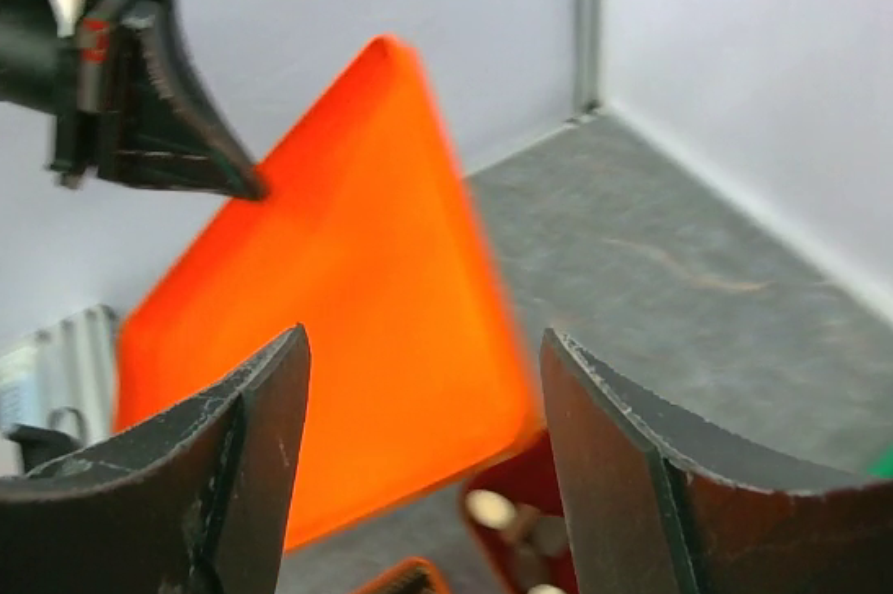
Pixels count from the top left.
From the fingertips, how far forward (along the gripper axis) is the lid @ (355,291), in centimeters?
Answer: ~9.7cm
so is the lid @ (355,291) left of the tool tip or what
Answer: Yes
